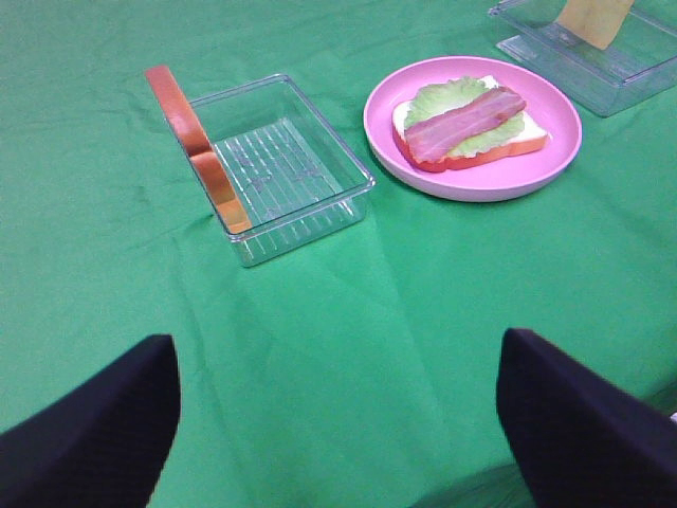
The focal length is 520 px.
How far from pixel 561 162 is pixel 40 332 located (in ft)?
1.53

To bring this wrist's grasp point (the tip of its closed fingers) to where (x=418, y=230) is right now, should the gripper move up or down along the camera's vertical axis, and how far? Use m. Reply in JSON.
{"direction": "up", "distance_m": 0.032}

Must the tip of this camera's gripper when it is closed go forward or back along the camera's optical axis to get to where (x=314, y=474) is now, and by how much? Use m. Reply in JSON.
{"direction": "forward", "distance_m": 0.214}

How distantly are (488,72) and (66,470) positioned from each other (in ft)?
1.92

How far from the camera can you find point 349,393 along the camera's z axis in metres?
0.37

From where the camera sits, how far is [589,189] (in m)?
0.49

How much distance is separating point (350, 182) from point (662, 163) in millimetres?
307

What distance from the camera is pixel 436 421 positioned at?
0.35m

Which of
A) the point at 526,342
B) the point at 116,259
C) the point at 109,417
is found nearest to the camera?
the point at 109,417

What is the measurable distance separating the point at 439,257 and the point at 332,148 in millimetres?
141

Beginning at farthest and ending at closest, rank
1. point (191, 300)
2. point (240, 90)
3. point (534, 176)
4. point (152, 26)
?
point (152, 26), point (240, 90), point (534, 176), point (191, 300)

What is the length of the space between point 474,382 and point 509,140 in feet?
0.80

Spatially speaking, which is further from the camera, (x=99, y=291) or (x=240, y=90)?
(x=240, y=90)

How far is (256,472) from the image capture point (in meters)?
0.34

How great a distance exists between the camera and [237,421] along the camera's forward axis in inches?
14.10

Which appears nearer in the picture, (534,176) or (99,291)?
(99,291)

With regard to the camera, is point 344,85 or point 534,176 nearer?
point 534,176

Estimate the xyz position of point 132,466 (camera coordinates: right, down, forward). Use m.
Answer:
(-0.037, 0.043, 0.096)

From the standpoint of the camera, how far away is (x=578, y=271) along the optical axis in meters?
0.43

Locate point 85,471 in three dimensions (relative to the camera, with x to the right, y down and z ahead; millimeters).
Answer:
(-37, 36, 79)

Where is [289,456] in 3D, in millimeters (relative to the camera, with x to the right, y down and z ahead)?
(-31, 147, 342)

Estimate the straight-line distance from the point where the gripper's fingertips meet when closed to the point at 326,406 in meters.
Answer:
0.26

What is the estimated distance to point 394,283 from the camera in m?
0.43

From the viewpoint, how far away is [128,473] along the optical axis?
94mm

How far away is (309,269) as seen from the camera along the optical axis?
44.0 centimetres

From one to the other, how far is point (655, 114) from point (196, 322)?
512 mm

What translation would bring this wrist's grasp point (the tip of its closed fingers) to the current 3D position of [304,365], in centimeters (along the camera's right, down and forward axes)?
(-2.4, 6.7, 26.3)
